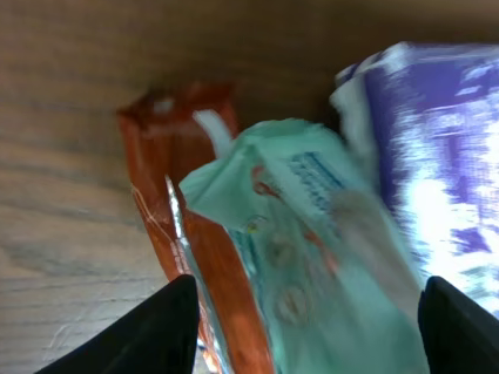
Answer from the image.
1. Is the purple pack at (493, 131) rightward of where the gripper currently is? Yes or no?
yes
2. Is the orange snack packet at (177, 123) rightward of where the gripper currently is? Yes or no?
no
3. Is the green packet at (265, 172) rightward of where the gripper currently is? Yes or no?
no
